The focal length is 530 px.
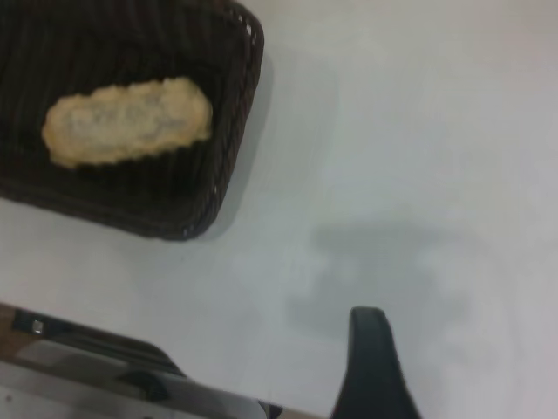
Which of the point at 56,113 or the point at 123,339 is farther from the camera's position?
the point at 123,339

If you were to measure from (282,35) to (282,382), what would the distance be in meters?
0.34

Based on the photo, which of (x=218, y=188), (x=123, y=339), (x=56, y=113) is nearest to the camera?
(x=218, y=188)

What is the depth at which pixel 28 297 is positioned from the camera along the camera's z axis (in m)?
0.52

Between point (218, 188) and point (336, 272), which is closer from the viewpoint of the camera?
point (218, 188)

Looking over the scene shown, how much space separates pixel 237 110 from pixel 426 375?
30.2 centimetres

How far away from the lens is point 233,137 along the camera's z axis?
0.41 metres

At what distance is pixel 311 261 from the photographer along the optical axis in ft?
1.67

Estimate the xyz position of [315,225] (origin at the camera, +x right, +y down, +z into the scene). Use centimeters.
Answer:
(3.9, 1.1, 51.1)

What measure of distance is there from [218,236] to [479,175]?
0.26 m

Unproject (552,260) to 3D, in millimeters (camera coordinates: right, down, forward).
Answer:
(261, 44, 503)

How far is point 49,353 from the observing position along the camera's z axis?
3.080 feet

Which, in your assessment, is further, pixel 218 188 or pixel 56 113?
pixel 56 113

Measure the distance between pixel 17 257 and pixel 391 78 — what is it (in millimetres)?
400

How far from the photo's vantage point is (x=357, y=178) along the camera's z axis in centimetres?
51.2

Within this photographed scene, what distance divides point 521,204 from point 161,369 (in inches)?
26.11

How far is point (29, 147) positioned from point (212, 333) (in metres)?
0.25

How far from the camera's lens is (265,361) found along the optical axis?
1.664 ft

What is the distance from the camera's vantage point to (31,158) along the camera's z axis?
51.0 centimetres

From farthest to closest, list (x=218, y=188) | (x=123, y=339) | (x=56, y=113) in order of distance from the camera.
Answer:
(x=123, y=339), (x=56, y=113), (x=218, y=188)

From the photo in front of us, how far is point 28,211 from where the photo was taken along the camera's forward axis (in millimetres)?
519

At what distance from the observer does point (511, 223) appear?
50.6 centimetres

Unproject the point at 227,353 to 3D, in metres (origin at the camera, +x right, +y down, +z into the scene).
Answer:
(-0.044, 0.133, 0.509)
